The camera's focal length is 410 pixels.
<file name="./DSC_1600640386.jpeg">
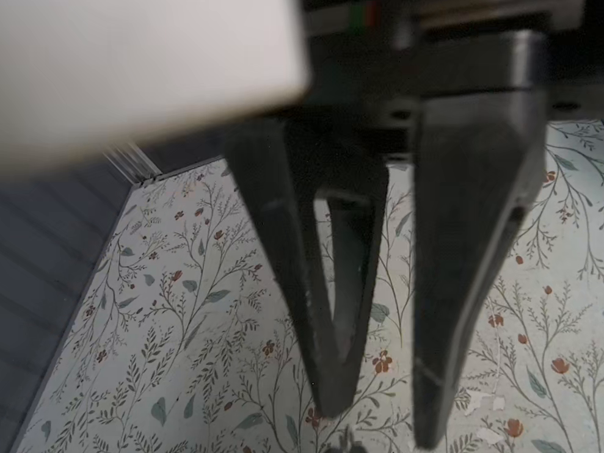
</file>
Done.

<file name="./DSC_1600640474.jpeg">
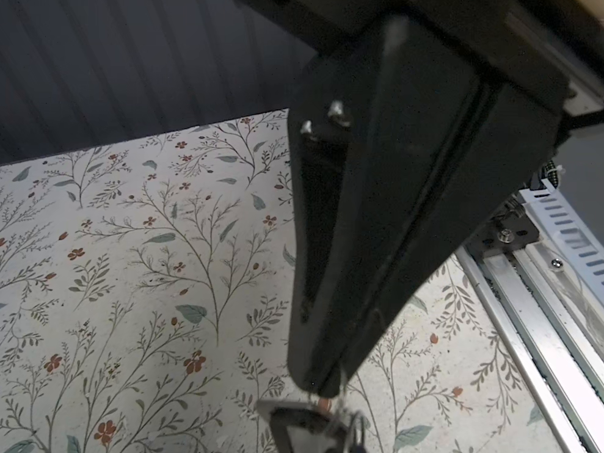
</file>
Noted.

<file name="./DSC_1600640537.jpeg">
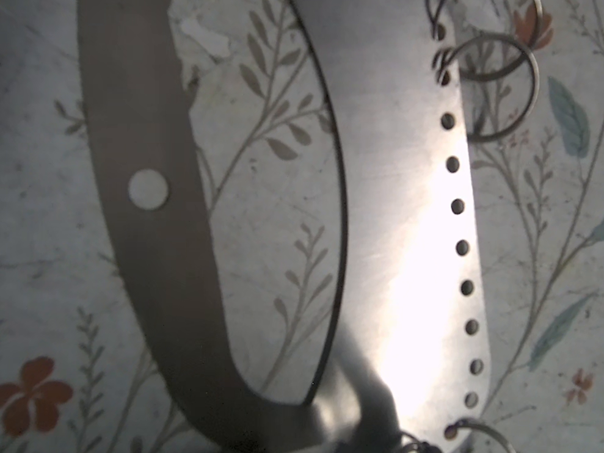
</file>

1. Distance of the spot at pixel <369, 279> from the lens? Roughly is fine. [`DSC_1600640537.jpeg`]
approximately 10 cm
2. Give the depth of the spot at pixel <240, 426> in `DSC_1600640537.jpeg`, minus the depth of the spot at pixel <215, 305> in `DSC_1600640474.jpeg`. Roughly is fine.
-29 cm
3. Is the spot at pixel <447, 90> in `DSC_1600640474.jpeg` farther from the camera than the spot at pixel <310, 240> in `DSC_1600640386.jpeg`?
no
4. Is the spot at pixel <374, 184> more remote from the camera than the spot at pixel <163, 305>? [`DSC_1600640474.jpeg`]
no
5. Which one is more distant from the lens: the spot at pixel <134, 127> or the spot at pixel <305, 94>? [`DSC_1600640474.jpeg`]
the spot at pixel <134, 127>
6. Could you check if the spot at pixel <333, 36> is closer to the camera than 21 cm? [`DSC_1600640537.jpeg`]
yes
